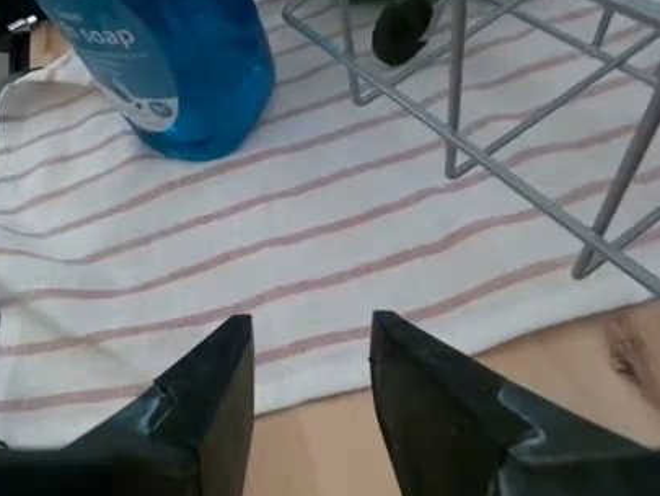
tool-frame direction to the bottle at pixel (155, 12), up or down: Up.
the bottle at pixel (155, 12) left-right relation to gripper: Left.
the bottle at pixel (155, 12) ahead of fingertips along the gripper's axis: 18.9cm.
